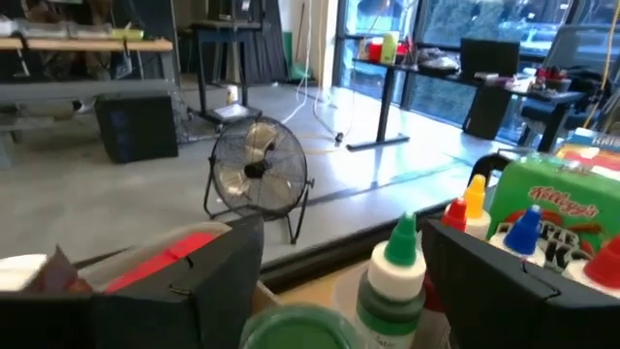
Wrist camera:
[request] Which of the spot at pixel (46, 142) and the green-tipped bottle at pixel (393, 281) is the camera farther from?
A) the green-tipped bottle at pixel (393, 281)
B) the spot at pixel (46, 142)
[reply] B
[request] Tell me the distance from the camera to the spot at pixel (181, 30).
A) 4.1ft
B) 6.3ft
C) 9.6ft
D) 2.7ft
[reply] C
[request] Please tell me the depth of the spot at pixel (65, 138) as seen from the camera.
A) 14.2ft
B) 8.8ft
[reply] B
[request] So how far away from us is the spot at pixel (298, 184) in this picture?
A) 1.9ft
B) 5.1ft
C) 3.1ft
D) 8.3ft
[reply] B
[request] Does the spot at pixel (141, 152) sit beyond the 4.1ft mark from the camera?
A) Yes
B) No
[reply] A
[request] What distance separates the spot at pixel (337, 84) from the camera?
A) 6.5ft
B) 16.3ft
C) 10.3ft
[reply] B
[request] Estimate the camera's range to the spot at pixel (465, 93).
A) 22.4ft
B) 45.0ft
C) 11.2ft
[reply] C
